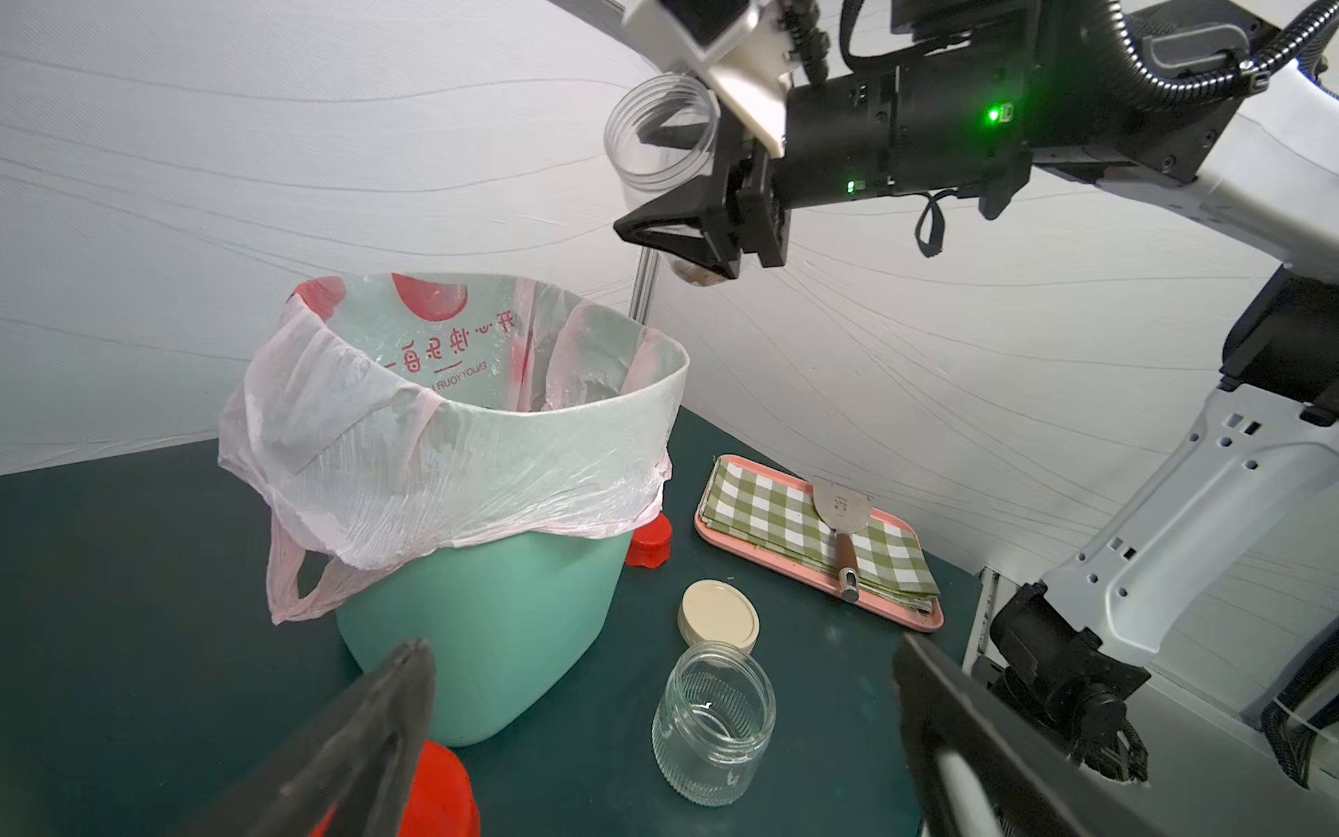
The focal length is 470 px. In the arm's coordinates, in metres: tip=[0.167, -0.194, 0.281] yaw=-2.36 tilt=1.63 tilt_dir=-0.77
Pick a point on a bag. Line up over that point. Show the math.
Bag: at (443, 408)
Going straight down, the gripper lands: below the picture
Error right in the picture ≈ -0.093 m
Error up in the picture ≈ 0.119 m
Picture right, in the arm's axes = (cos(yaw), sin(yaw)) = (cos(-2.36), sin(-2.36)) = (-0.710, -0.704)
Picture up, in the arm's axes = (-sin(yaw), cos(yaw)) = (0.704, -0.710)
Move = error right × picture right + error up × picture up = -0.093 × (-0.710, -0.704) + 0.119 × (0.704, -0.710) = (0.150, -0.019) m
New position = tip + move = (0.167, -0.194) + (0.150, -0.019) = (0.317, -0.213) m
Distance to move = √(0.150² + (-0.019)²) = 0.151 m
Lined up before the move (within 0.02 m)? 0.151 ≥ 0.02, so no
